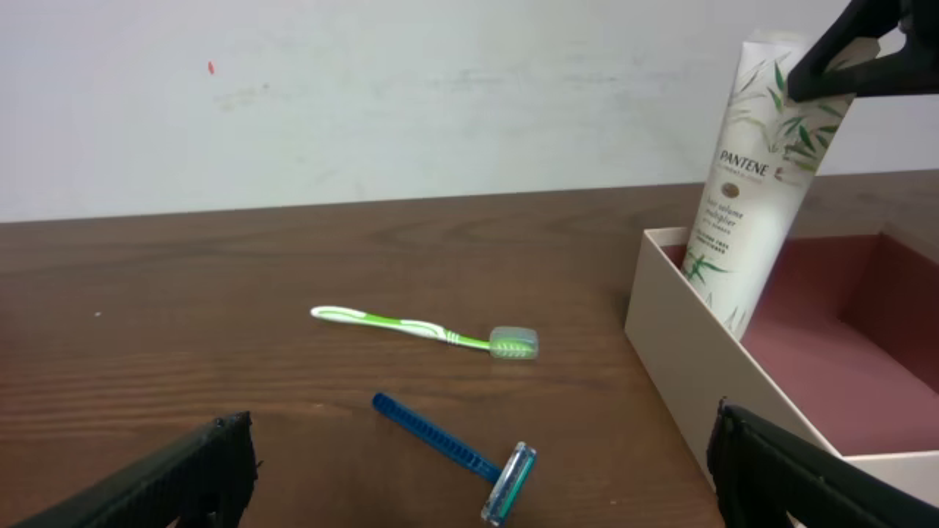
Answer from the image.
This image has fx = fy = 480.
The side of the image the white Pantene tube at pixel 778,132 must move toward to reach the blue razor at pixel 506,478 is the left.
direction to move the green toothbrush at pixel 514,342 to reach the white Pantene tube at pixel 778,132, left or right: right
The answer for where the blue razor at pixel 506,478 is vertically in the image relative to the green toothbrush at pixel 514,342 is down.
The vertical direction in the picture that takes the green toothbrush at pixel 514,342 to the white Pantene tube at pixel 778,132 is up.
